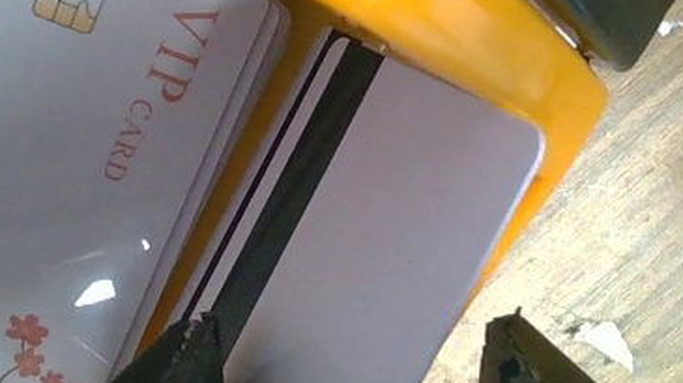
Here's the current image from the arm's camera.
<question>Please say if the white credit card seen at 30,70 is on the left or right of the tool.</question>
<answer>Looks like left.</answer>
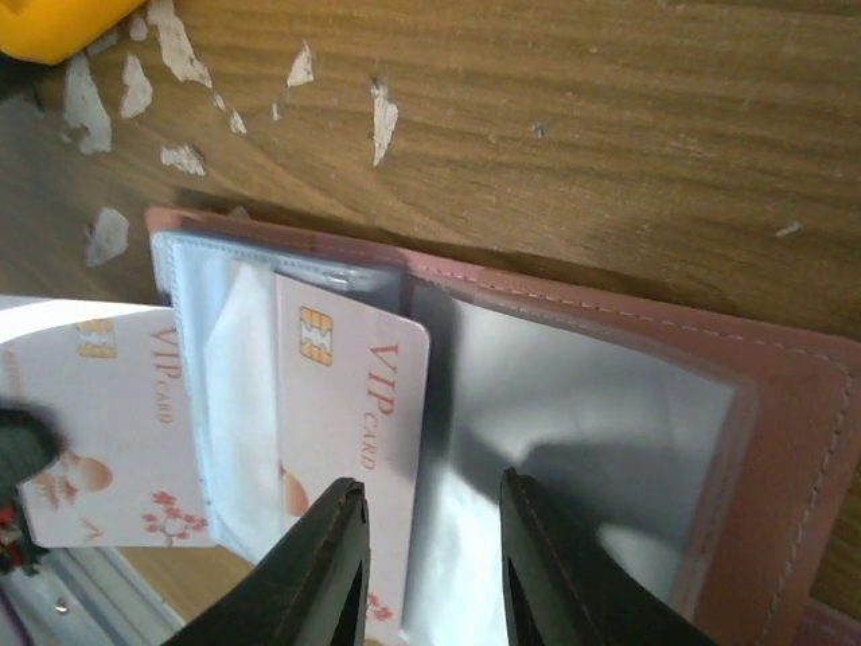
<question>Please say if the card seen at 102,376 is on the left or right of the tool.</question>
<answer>Looks like left.</answer>
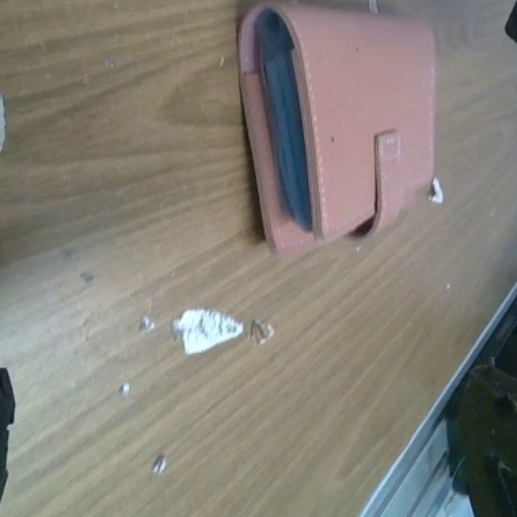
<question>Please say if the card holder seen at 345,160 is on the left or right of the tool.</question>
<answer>Looks like right.</answer>
